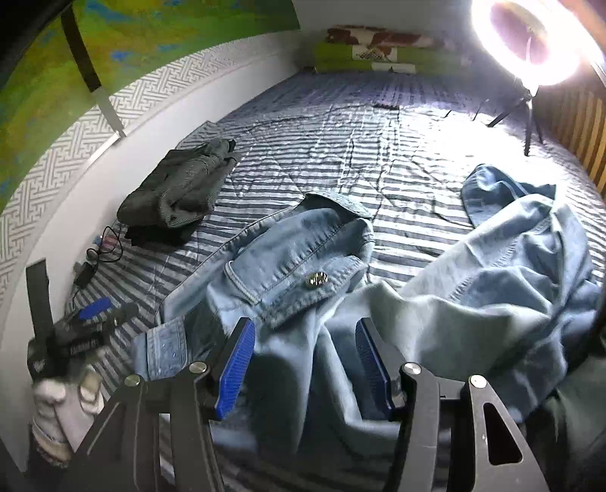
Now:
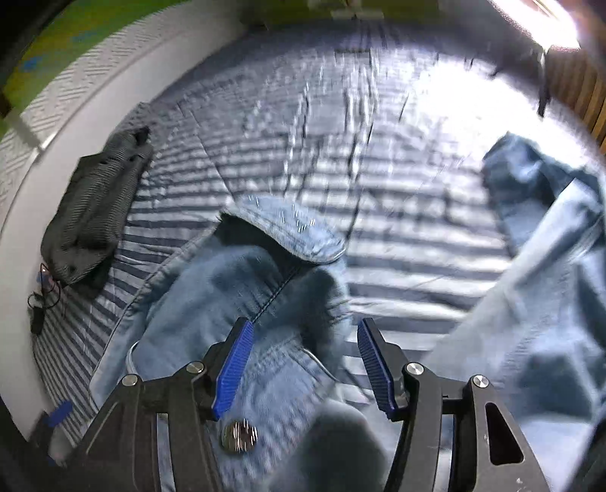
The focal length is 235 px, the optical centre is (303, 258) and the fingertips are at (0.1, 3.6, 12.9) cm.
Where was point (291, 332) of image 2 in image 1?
[341, 249]
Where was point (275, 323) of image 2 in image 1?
[333, 245]
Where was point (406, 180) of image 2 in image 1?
[410, 192]
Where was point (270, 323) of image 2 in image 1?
[330, 245]
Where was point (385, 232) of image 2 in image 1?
[395, 217]
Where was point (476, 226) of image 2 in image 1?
[452, 217]
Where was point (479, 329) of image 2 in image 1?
[448, 261]
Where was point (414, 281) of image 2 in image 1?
[410, 241]
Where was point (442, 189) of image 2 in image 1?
[432, 198]
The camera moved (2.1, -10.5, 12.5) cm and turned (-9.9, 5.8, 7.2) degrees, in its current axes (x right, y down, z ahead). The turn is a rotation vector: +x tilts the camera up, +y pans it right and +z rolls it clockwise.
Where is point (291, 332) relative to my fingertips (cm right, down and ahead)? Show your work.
Match in image 1: (341, 249)
Lens distortion: small
Without the rotation = (341, 249) rotated by (9.9, -5.8, -7.2) degrees = (313, 205)
Parallax in y = 205 - 332 = -127 px
Pixels from centre = 205 - 258 = -53 px
Depth = (focal length × move down - pixels from centre × move ahead) / parallax = (235 × (-10.5) - (-53) × 12.5) / (-127) = (-2467.5 - (-662.5)) / (-127) = -1805 / (-127) = 14.2 cm
Right of the camera ≈ -0.7 cm
Down from the camera ≈ 4.7 cm
From the fingertips = (right, down, depth) - fingertips = (-0.7, 4.7, 14.2) - (0.1, 3.6, 12.9) = (-0.8, 1.1, 1.3) cm
If I closed now, would that point be between the fingertips? maybe
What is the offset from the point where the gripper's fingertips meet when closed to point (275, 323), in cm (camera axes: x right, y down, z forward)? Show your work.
Match in image 1: (333, 245)
Lens distortion: small
Without the rotation = (333, 245) rotated by (9.9, -5.8, -7.2) degrees = (305, 202)
Parallax in y = 202 - 323 = -121 px
Pixels from centre = 202 - 258 = -56 px
Depth = (focal length × move down - pixels from centre × move ahead) / parallax = (235 × (-10.5) - (-56) × 12.5) / (-121) = (-2467.5 - (-700)) / (-121) = -1767.5 / (-121) = 14.6 cm
Right of the camera ≈ -1.8 cm
Down from the camera ≈ 4.2 cm
From the fingertips = (right, down, depth) - fingertips = (-1.8, 4.2, 14.6) - (0.1, 3.6, 12.9) = (-1.9, 0.6, 1.7) cm
If I closed now, would that point be between the fingertips? maybe
